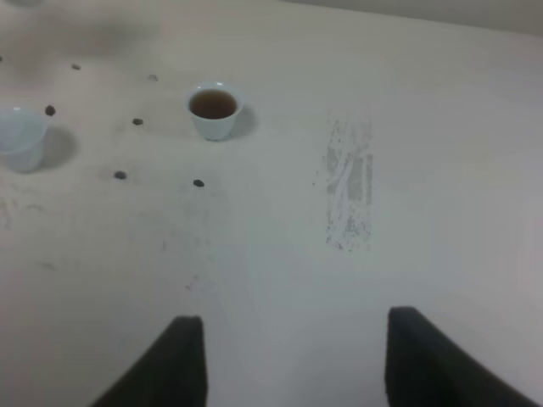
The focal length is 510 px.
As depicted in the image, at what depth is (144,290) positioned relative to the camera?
1.253 ft

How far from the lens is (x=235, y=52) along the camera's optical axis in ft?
1.90

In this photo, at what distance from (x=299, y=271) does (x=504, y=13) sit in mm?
457

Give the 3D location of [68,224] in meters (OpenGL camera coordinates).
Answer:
(-0.164, -0.014, -0.419)

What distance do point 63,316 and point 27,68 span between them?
12.17 inches

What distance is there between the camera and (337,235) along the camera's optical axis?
420mm

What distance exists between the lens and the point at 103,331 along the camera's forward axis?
360 mm

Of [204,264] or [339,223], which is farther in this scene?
[339,223]

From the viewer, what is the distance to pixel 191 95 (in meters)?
0.47

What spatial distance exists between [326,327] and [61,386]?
0.594ft

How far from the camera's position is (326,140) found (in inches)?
19.41

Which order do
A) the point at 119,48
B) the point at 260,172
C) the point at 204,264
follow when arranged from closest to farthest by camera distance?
1. the point at 204,264
2. the point at 260,172
3. the point at 119,48

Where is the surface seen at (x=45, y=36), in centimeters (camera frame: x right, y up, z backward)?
(-25.5, 19.4, -58.7)

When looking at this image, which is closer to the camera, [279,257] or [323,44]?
[279,257]

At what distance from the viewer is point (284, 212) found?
434mm

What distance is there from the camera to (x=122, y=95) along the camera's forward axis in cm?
52.6

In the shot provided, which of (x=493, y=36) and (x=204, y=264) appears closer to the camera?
(x=204, y=264)

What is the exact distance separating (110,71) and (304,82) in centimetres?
20.7

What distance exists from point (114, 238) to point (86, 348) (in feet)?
0.30

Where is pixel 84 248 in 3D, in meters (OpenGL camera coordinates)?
(-0.146, -0.032, -0.405)

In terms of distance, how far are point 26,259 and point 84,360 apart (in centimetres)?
10.2

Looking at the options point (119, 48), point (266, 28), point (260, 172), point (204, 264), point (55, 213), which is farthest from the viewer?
point (266, 28)

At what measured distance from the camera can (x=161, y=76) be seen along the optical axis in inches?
21.57
